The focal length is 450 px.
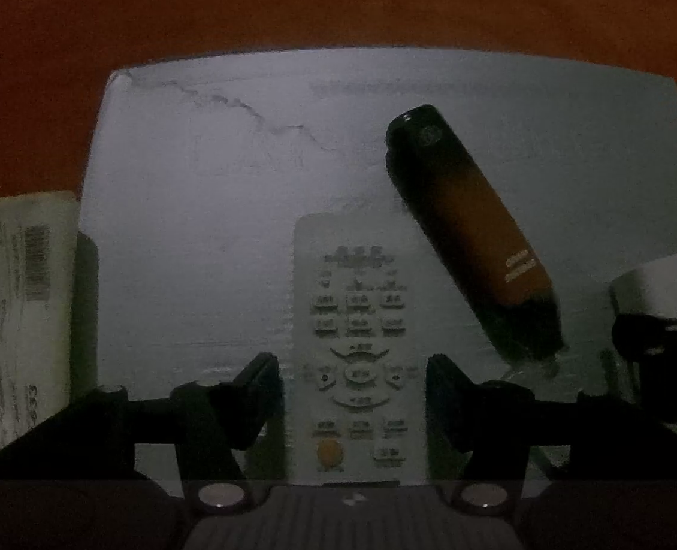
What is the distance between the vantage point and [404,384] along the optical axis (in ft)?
0.524

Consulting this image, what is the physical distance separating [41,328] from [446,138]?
0.180 m

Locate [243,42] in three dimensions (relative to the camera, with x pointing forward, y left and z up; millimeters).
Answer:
(268, 64, 153)

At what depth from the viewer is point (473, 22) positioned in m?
0.275

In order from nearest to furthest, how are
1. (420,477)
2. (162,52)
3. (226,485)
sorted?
(226,485) → (420,477) → (162,52)

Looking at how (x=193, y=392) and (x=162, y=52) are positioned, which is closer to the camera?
(x=193, y=392)

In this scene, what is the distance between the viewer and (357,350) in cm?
16.3

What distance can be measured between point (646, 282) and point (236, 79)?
0.694 feet

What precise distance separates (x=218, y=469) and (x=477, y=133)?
0.610ft

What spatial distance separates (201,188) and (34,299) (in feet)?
0.286

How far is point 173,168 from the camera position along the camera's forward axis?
0.196 meters

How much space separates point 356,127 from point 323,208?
44 mm

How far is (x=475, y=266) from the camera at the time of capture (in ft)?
0.558

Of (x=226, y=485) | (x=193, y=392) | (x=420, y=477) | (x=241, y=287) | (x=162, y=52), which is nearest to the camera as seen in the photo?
(x=226, y=485)

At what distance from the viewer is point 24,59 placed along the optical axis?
27.2cm

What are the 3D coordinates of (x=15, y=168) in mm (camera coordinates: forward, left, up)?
(243, 218, 70)

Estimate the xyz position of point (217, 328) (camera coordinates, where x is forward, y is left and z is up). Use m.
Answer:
(0.177, 0.048, -0.021)

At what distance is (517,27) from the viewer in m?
0.275

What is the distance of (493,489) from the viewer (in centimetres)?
6.2

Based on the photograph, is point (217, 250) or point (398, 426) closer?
point (398, 426)

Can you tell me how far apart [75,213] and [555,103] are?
9.26 inches

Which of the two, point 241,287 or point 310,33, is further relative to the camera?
point 310,33

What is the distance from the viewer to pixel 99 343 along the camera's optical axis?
174 mm
